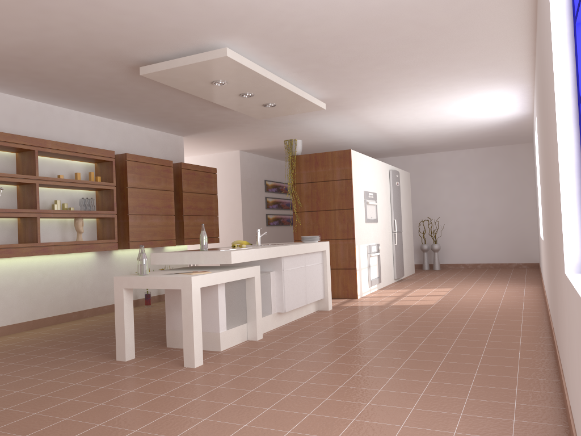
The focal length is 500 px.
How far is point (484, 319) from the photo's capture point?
491 cm

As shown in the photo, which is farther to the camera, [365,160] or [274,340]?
[365,160]

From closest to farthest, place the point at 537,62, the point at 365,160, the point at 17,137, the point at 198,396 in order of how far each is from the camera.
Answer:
the point at 198,396, the point at 537,62, the point at 17,137, the point at 365,160

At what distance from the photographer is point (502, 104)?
6657 millimetres

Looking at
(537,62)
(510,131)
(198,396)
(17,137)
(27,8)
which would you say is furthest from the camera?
(510,131)

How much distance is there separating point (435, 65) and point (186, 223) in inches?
161

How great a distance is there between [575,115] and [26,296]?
209 inches

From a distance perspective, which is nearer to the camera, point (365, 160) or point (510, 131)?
point (365, 160)

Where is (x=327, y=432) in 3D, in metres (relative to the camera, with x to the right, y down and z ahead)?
(0.17, 0.99, 2.33)

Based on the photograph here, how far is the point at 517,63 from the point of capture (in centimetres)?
497

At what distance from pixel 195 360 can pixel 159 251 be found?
13.0ft

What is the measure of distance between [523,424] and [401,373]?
96 cm

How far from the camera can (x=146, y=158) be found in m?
6.61

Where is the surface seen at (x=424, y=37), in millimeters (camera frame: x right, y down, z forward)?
(1111, -1498, 4185)

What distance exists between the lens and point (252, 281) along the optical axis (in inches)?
173

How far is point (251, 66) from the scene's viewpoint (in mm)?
4368

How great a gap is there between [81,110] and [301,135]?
3468 millimetres

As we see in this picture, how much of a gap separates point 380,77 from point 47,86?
338 cm

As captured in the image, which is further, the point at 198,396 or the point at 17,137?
the point at 17,137

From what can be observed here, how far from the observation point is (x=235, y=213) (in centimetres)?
951

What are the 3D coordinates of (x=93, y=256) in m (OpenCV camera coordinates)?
(-2.43, 0.47, 6.21)

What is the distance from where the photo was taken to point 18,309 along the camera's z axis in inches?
207

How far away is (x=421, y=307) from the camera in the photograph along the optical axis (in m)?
5.78
